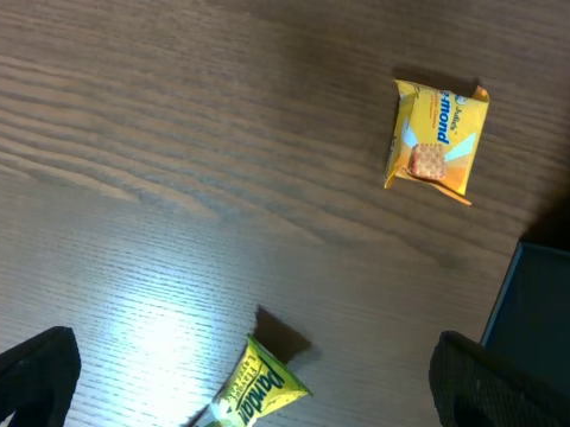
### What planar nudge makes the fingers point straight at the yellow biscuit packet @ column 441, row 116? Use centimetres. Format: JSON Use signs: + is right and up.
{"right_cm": 11.8, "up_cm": 2.1}

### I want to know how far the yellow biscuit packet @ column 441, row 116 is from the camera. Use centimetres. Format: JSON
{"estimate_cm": 24.0}

